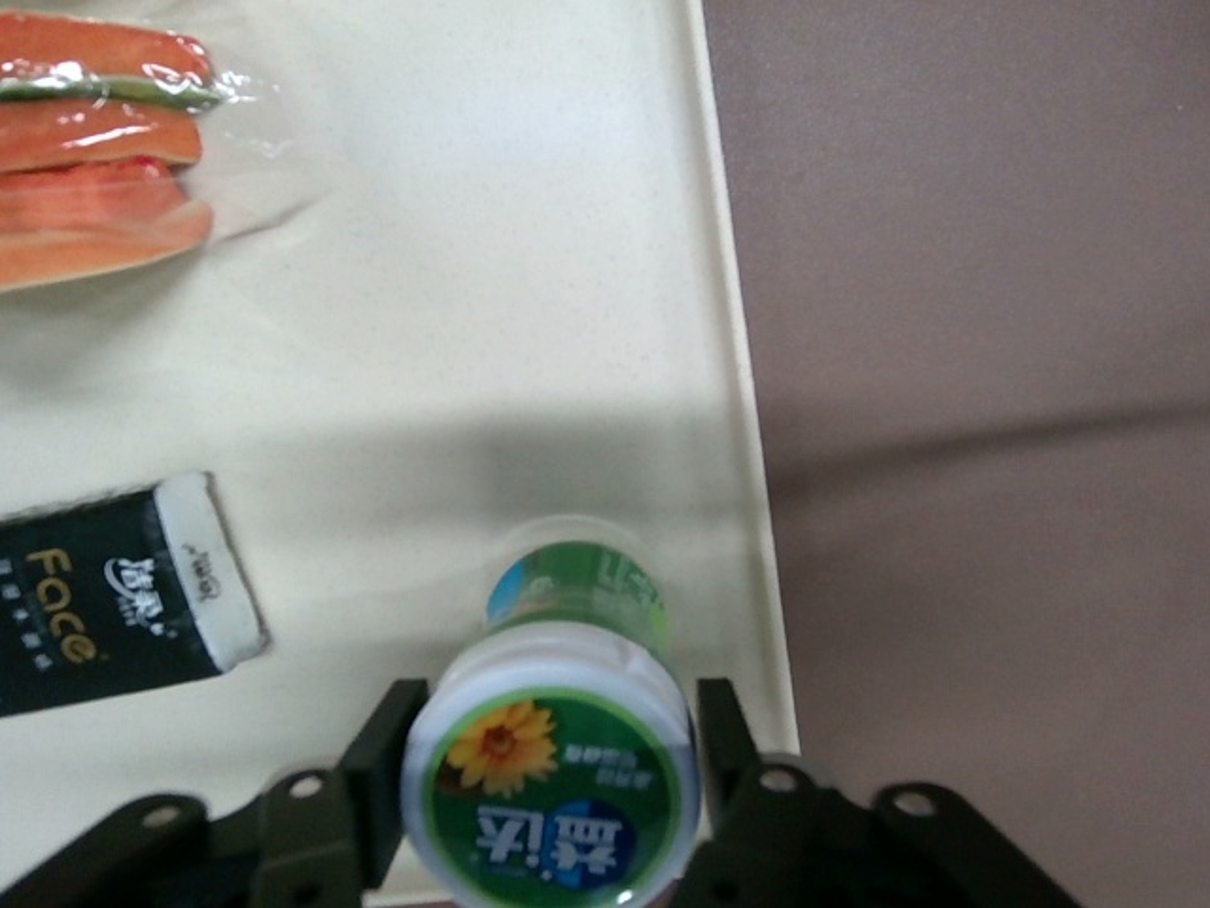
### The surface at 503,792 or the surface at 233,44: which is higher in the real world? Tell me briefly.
It's the surface at 503,792.

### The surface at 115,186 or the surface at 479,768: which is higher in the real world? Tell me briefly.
It's the surface at 479,768.

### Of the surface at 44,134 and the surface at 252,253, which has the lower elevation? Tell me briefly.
It's the surface at 252,253.

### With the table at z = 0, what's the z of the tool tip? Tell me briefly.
I'd estimate 58 mm.

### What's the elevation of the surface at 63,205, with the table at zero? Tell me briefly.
Its height is 41 mm.

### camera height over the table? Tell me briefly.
The camera is at 197 mm.

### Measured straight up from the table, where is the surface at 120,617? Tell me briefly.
It's 29 mm up.

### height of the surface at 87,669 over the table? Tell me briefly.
Its height is 29 mm.

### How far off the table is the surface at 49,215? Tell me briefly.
Its height is 43 mm.

